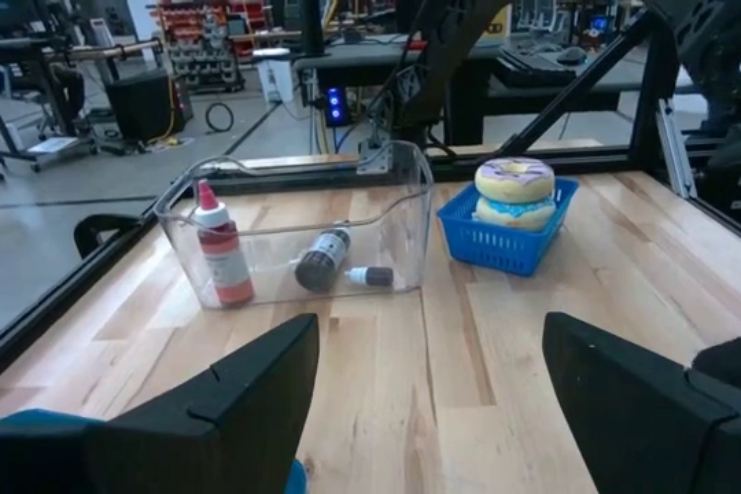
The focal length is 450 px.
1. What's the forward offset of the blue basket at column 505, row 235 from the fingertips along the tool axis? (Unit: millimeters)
315 mm
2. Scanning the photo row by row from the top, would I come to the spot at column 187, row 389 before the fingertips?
no
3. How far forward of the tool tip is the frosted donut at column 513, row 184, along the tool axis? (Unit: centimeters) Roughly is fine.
34 cm
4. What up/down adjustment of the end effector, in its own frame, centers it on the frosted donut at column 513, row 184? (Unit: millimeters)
down 33 mm
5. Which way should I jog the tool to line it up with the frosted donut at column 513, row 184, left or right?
right
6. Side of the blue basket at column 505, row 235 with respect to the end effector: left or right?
right
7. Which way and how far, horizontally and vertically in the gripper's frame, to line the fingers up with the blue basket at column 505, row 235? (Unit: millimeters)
right 97 mm / down 77 mm
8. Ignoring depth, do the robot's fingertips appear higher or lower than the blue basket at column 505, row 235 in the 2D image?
lower
